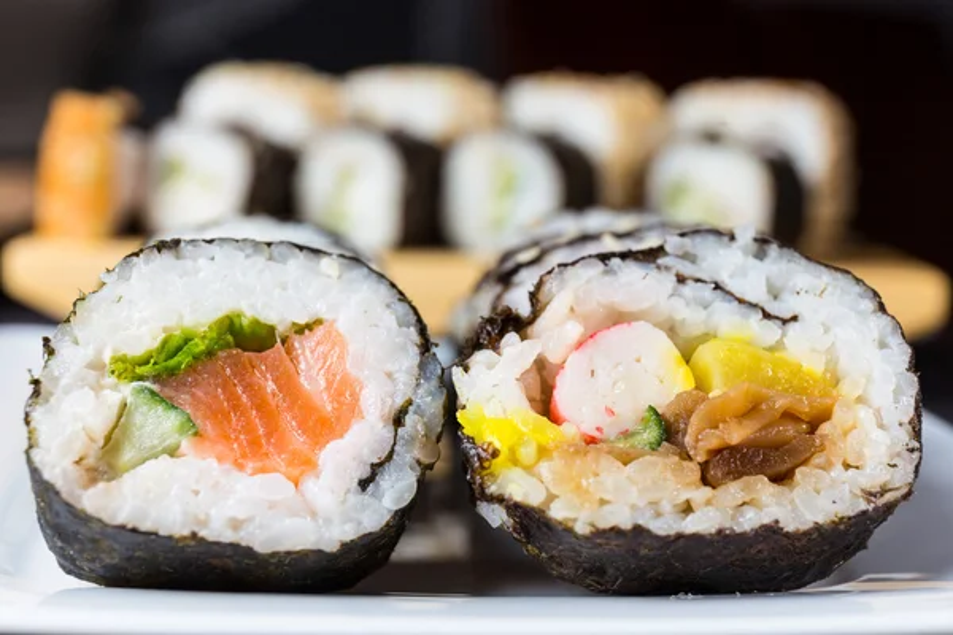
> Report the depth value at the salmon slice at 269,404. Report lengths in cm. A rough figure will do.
19
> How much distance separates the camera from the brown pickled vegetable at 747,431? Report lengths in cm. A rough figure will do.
18
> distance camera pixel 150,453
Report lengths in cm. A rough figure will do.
18
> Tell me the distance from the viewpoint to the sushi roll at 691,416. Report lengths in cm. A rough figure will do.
19
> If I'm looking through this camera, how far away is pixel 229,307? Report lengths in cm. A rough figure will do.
19
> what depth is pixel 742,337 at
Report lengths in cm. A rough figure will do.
20
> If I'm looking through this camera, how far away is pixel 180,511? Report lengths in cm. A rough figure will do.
18
